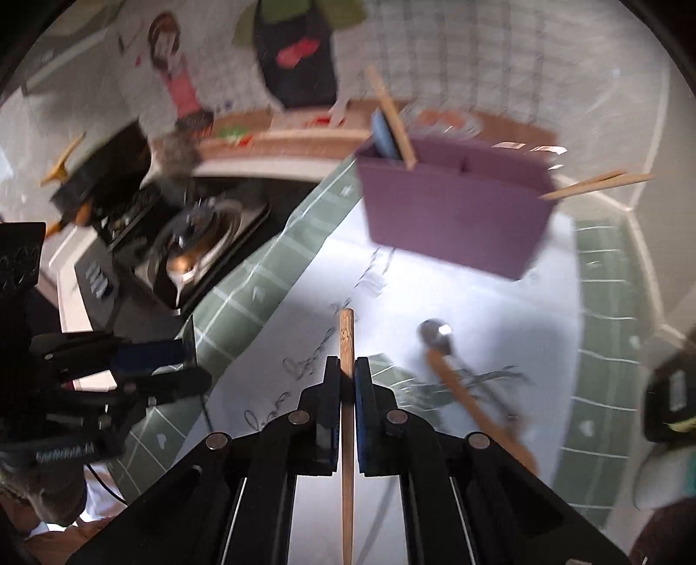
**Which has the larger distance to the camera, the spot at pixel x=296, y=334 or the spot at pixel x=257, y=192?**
the spot at pixel x=257, y=192

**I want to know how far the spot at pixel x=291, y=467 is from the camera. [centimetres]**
about 6.3 centimetres

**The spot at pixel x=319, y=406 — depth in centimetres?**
about 8.7 centimetres

